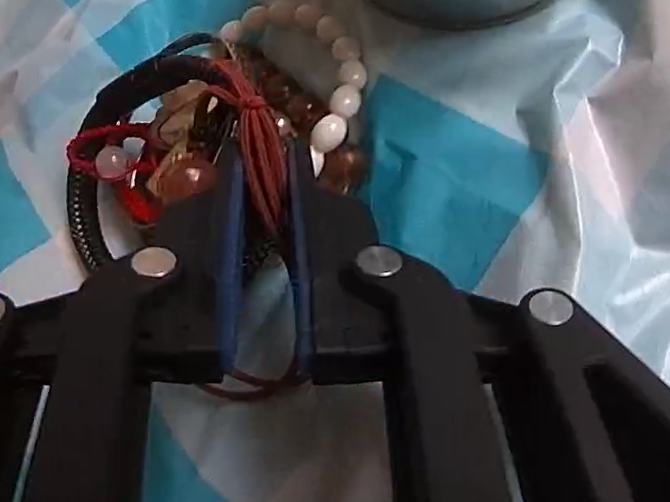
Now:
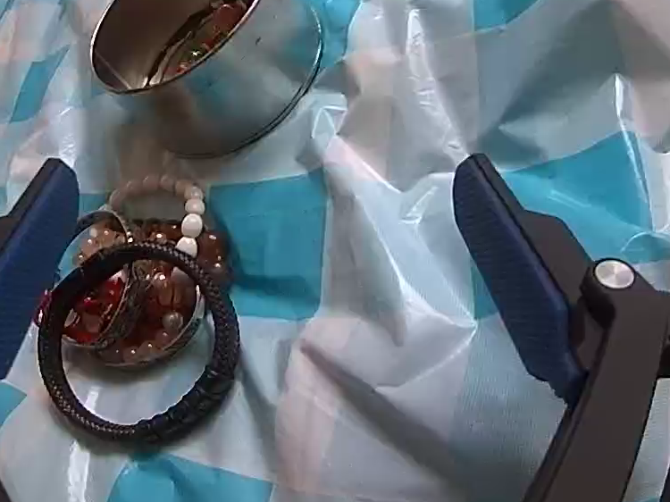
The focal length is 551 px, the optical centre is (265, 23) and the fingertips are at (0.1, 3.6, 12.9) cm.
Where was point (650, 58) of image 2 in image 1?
out of view
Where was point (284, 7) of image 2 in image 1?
out of view
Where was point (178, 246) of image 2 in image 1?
[299, 146]
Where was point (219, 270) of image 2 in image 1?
[337, 202]
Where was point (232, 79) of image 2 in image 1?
out of view
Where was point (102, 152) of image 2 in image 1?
out of view
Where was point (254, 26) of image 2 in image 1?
out of view
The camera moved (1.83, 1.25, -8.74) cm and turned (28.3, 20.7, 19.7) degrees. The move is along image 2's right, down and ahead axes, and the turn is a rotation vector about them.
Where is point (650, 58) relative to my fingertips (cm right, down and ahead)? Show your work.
Same point in image 1: out of view, so can't triangulate
Depth ~ 13.5 cm
Right of the camera ~ 11.5 cm
Down from the camera ~ 1.1 cm
Offset = (right, down, depth) - fingertips = (11.5, 1.1, 13.5) - (0.1, 3.6, 12.9) = (11.4, -2.5, 0.6) cm
Between the fingers? no
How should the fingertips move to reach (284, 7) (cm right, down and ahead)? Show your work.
Same point in image 1: out of view, so can't triangulate
Depth ~ 22.2 cm
Right of the camera = (x - centre x) * depth / focal length = (284 - 265) * 22.2 / 551 = 0.8 cm
Down from the camera = (y - centre y) * depth / focal length = (7 - 23) * 22.2 / 551 = -0.6 cm
Offset = (right, down, depth) - fingertips = (0.8, -0.6, 22.2) - (0.1, 3.6, 12.9) = (0.7, -4.2, 9.3) cm
Between the fingers? no
